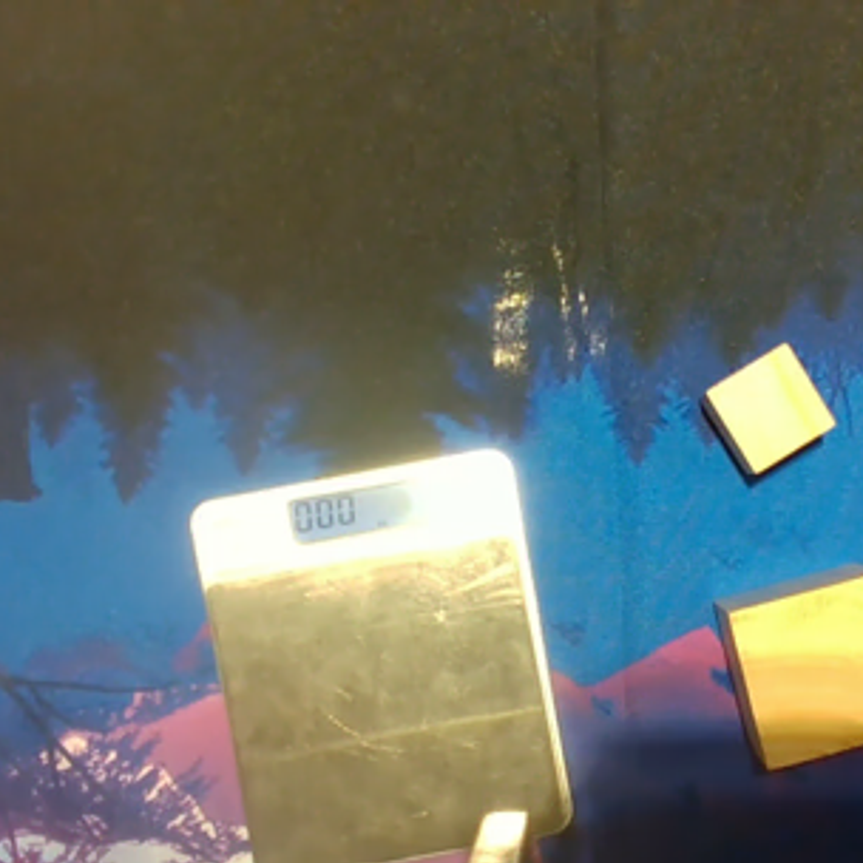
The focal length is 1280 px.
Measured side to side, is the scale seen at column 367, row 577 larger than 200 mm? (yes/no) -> no
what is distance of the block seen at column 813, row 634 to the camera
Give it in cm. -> 37.7 cm
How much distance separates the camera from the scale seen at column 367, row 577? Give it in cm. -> 41.4 cm
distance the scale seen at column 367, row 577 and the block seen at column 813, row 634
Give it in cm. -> 14.3 cm
